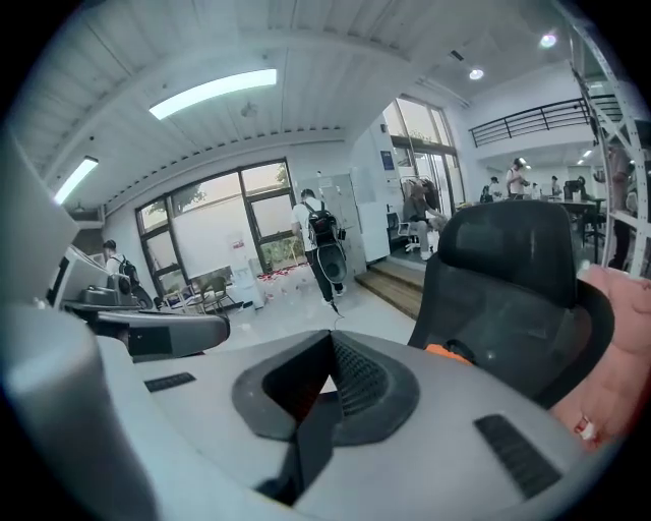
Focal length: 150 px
1. Work out how far the surface at x=436, y=208 is from the camera's viewpoint. (Unit: meters)
around 3.38 m
2. Let me check the distance from the surface at x=408, y=311 to the surface at x=291, y=301. (Unit: meters)
around 1.83 m
3. the depth at the surface at x=408, y=311? (Unit: meters)
around 1.51 m
4. How much deeper does the surface at x=286, y=161 sit in the image than the surface at x=451, y=277? (Unit: meters)
around 2.40 m
5. How far into the scene is the surface at x=199, y=303, counting from the camera? (Unit: meters)
around 2.17 m
6. Assess if the surface at x=291, y=301 is at a larger distance from the camera than the surface at x=457, y=226. Return a boolean.
true
